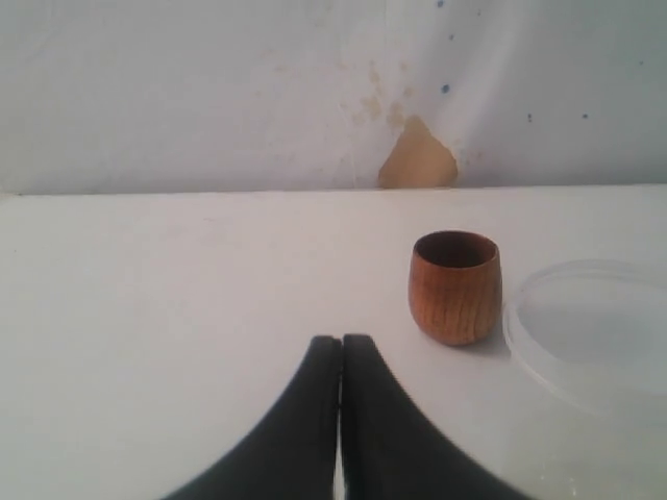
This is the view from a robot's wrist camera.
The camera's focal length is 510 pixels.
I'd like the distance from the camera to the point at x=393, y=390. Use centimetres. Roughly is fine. 9 cm.
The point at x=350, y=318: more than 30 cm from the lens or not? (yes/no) Yes.
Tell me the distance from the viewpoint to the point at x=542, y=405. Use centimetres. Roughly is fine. 36 cm.
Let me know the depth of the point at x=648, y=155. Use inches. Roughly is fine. 26 in.
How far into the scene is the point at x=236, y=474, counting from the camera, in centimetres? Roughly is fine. 6 cm.
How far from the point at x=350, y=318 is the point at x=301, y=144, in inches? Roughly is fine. 12 in.
